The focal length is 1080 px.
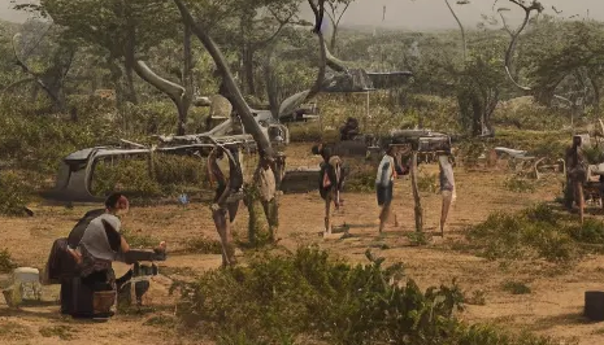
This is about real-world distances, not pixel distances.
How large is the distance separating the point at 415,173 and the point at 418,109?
119 feet

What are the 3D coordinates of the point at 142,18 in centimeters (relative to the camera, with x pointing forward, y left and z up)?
(4293, 641, 617)

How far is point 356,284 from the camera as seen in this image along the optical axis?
11992 mm

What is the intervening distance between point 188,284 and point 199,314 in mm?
654

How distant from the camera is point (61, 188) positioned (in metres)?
23.2

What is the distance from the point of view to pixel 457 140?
37185mm

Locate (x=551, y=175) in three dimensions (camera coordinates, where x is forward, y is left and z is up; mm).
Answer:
(27888, -6404, -77)

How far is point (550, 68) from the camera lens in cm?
4439

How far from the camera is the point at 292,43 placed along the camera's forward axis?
73.5 meters

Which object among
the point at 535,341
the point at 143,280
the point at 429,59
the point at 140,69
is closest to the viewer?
the point at 535,341

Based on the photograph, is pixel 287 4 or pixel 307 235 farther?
pixel 287 4

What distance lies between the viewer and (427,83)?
162ft

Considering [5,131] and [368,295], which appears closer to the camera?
[368,295]

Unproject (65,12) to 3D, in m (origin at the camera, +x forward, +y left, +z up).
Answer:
(42.66, 9.44, 6.41)

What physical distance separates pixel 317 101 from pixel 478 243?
3851cm

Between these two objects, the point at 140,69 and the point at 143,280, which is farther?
the point at 140,69

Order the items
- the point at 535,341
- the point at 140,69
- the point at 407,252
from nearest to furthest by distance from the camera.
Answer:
1. the point at 535,341
2. the point at 407,252
3. the point at 140,69

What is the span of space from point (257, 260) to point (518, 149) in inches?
771

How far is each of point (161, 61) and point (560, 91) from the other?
2529 cm

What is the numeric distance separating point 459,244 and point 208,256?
398cm

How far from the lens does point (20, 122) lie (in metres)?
32.4

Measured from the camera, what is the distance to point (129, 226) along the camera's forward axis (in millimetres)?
19925

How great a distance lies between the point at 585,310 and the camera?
1215 centimetres
